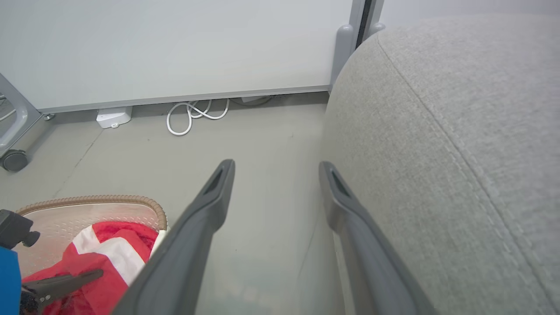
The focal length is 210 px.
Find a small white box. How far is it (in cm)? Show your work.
Pixel: (113, 117)
Opposite edges: (96, 119), (130, 115)
Span in the image = sqrt((130 - 96)**2 + (119 - 115)**2) = 34 px
Actual span ~ 10.2 cm
Depth = focal length * actual span / span in the image = 210 * 10.2 / 34 = 63.0 cm
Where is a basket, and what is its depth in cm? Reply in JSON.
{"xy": [109, 201], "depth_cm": 32.6}
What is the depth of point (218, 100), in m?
0.732
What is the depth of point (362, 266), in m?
0.060
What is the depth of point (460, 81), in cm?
15.3
